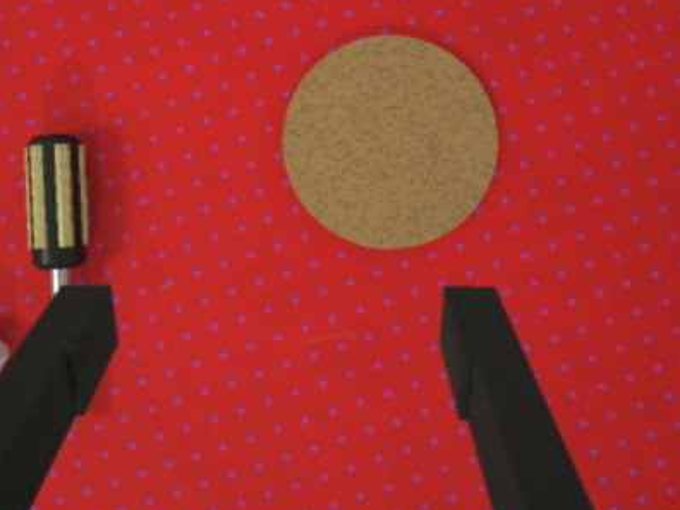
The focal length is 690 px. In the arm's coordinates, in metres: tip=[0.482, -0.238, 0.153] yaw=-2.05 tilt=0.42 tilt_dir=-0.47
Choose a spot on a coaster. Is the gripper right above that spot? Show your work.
Coaster: at (390, 141)
Where the gripper would land: (305, 252)
Error right in the image: about 0.040 m
Error up in the image: about 0.051 m
Image right, in the arm's axes = (cos(yaw), sin(yaw)) = (cos(-2.05), sin(-2.05)) = (-0.461, -0.887)
Image up, in the arm's axes = (-sin(yaw), cos(yaw)) = (0.887, -0.461)
Move = error right * image right + error up * image up = 0.040 * (-0.461, -0.887) + 0.051 * (0.887, -0.461) = (0.027, -0.059) m
Goal = tip + move = (0.482, -0.238) + (0.027, -0.059) = (0.509, -0.297) m
Length of the move = sqrt(0.027^2 + (-0.059)^2) = 0.065 m
Lined up (within 0.02 m)? 0.065 >= 0.02, so no
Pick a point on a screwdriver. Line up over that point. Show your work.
Screwdriver: at (57, 206)
Where the gripper would land: (305, 252)
Error right in the image: about -0.109 m
Error up in the image: about 0.020 m
Image right, in the arm's axes = (cos(yaw), sin(yaw)) = (cos(-2.05), sin(-2.05)) = (-0.461, -0.887)
Image up, in the arm's axes = (-sin(yaw), cos(yaw)) = (0.887, -0.461)
Move = error right * image right + error up * image up = -0.109 * (-0.461, -0.887) + 0.020 * (0.887, -0.461) = (0.068, 0.087) m
Goal = tip + move = (0.482, -0.238) + (0.068, 0.087) = (0.550, -0.151) m
Length of the move = sqrt(0.068^2 + 0.087^2) = 0.110 m
Lined up before the move (within 0.02 m)? 0.110 >= 0.02, so no
